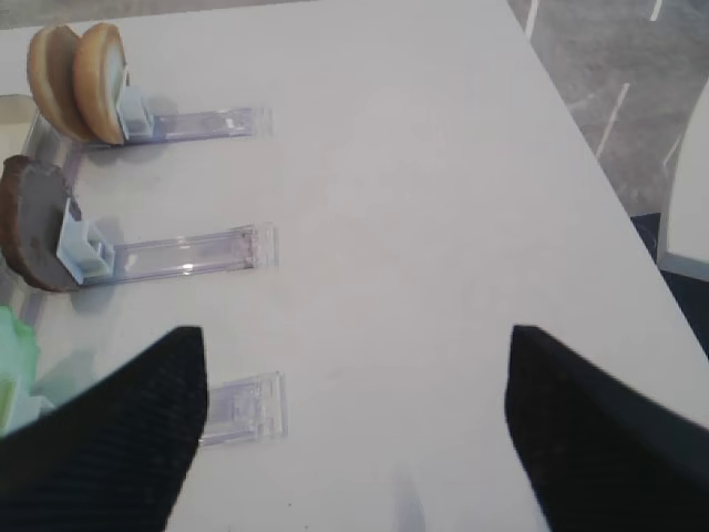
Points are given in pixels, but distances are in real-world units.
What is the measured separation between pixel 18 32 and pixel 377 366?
1.902ft

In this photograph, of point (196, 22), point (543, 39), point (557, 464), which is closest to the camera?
point (557, 464)

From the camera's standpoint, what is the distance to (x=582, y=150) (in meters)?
0.464

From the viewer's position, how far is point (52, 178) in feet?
1.190

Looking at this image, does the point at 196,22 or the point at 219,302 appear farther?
the point at 196,22

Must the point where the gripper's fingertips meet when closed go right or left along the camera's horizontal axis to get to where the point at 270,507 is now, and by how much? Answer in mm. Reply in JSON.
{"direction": "left", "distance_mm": 47}

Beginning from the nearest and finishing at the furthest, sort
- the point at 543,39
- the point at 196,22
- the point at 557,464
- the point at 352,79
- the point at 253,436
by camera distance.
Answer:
the point at 557,464 < the point at 253,436 < the point at 352,79 < the point at 196,22 < the point at 543,39

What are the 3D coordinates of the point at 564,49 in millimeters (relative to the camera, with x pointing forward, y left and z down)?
(2070, -785, -758)

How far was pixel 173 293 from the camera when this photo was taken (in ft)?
1.267

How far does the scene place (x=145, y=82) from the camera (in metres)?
0.543

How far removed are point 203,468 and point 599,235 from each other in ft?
1.039

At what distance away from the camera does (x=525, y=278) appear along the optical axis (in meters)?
0.385

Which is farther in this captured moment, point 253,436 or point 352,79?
point 352,79

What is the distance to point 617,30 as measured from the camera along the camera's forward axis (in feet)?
7.029

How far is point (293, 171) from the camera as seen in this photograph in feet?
1.502

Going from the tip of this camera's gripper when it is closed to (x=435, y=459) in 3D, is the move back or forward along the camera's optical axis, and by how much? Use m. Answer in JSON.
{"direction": "forward", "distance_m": 0.189}

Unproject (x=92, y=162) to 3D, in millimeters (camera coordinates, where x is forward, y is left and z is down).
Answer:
(472, 230, -75)

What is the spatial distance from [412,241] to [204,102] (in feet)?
0.840

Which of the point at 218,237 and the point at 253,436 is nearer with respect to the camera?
the point at 253,436

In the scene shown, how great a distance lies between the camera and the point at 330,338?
1.182 feet

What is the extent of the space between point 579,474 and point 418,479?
0.774 feet

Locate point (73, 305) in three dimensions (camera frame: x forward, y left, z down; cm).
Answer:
(38.2, 19.9, 4.0)

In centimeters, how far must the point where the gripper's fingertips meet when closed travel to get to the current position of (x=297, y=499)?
21.4

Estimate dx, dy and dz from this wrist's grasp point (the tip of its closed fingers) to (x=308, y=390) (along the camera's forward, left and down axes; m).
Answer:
(0.216, 0.030, 0.064)

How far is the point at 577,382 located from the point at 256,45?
55.9 centimetres

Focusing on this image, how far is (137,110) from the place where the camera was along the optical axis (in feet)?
1.527

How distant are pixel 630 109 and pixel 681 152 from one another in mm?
1471
